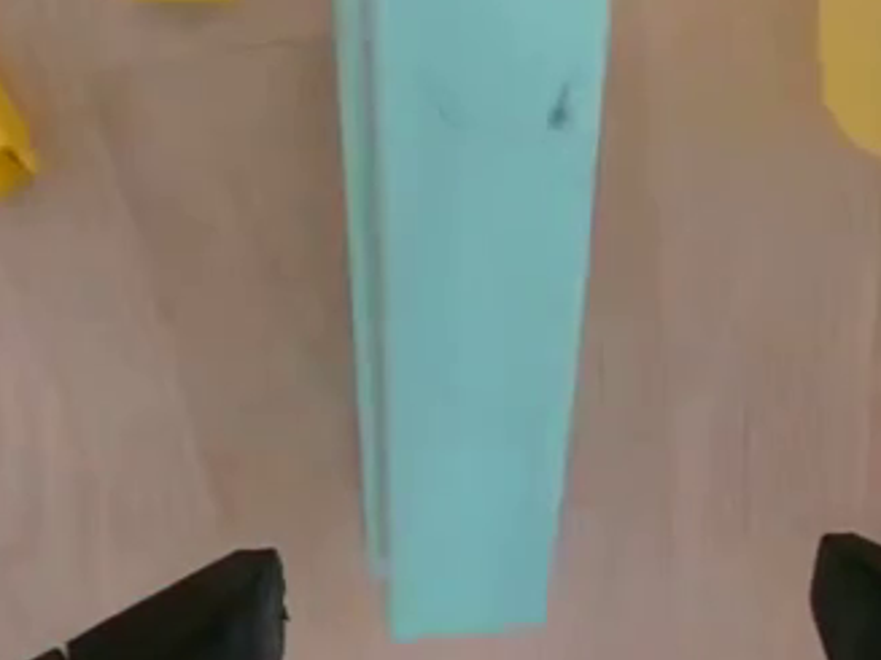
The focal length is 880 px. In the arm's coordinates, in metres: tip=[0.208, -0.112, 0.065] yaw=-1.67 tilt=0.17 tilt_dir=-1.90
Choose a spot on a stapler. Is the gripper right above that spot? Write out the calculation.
Stapler: pixel (467, 254)
Spot straight below the gripper: (500, 471)
Offset right in the picture ≈ -0.008 m
Offset up in the picture ≈ 0.035 m
Picture right, in the arm's axes = (cos(yaw), sin(yaw)) = (cos(-1.67), sin(-1.67)) = (-0.099, -0.995)
Picture up, in the arm's axes = (-sin(yaw), cos(yaw)) = (0.995, -0.099)
Move = offset right × picture right + offset up × picture up = -0.008 × (-0.099, -0.995) + 0.035 × (0.995, -0.099) = (0.036, 0.004) m
New position = tip + move = (0.208, -0.112) + (0.036, 0.004) = (0.244, -0.108) m
Distance to move = √(0.036² + 0.004²) = 0.036 m
Lined up (within 0.02 m)? 0.036 ≥ 0.02, so no
